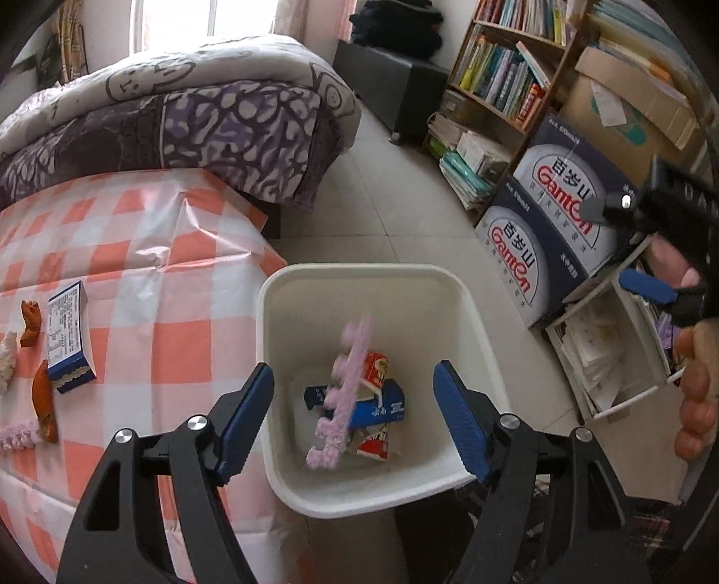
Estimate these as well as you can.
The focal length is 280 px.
Tell me the distance from the viewpoint to pixel [371, 83].
=> approx. 1.103 m
Measure how much further back pixel [489, 212] is relative to pixel [534, 385].
=> approx. 0.187 m
which one closer to camera, pixel [361, 241] or pixel [187, 234]?
=> pixel [187, 234]
